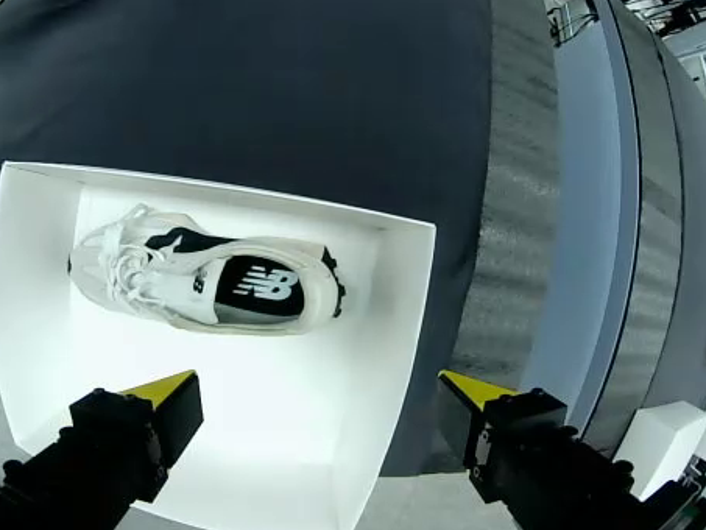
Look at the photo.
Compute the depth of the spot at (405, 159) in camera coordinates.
35 cm.
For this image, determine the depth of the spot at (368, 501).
39 cm.
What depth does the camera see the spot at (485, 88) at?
36 cm.
